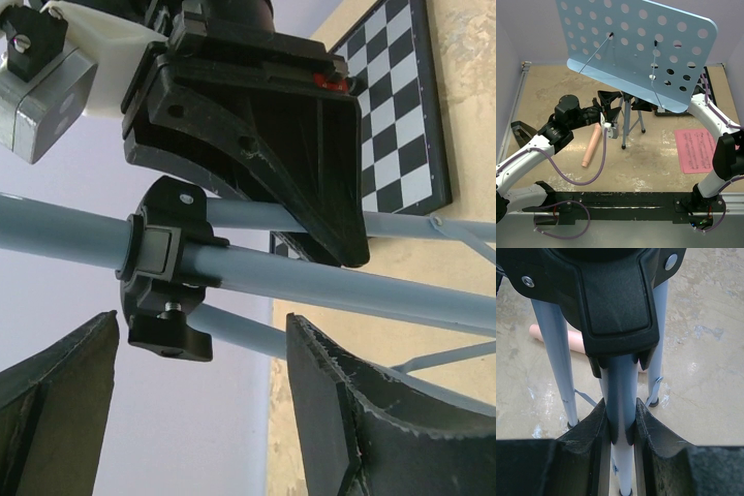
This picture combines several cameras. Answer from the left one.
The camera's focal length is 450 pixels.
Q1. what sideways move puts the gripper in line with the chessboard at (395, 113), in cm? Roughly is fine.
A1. 20cm right

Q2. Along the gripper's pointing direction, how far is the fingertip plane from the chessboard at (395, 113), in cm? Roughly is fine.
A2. 36cm

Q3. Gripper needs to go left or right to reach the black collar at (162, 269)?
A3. Left

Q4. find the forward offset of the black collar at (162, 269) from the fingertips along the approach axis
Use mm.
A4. 13mm

